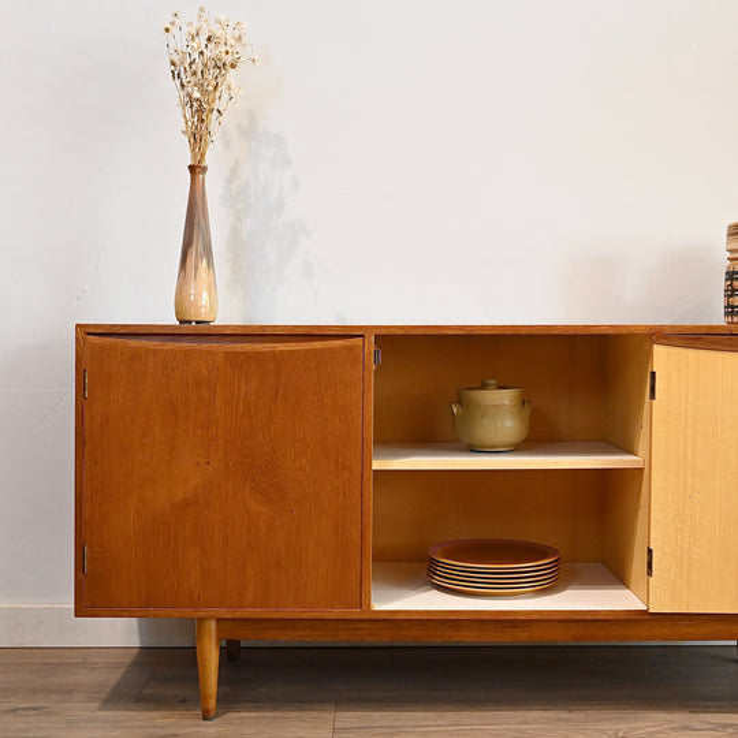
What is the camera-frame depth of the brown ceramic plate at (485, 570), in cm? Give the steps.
Edges: (427, 569), (559, 569)
Actual span parallel to the image plane: about 27.1 cm
Span in the image = 559 - 427 = 132 px
Focal length: about 930 px
Distance = focal length * actual span / span in the image = 930 * 27.1 / 132 = 190.9 cm
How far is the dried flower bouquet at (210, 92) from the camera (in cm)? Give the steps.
Edges: (173, 14), (205, 163)
Actual span parallel to the image plane: about 32.3 cm
Span in the image = sqrt((205 - 173)^2 + (163 - 14)^2) = 152 px
Distance = focal length * actual span / span in the image = 930 * 32.3 / 152 = 197.6 cm
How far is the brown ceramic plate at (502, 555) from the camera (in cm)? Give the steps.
Edges: (428, 553), (559, 553)
Actual span parallel to the image plane: about 29.3 cm
Span in the image = 559 - 428 = 131 px
Distance = focal length * actual span / span in the image = 930 * 29.3 / 131 = 208.0 cm
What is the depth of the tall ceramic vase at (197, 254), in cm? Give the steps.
Edges: (197, 164), (195, 324)
Actual span parallel to the image plane: about 33.2 cm
Span in the image = sqrt((197 - 195)^2 + (324 - 164)^2) = 160 px
Distance = focal length * actual span / span in the image = 930 * 33.2 / 160 = 193.0 cm
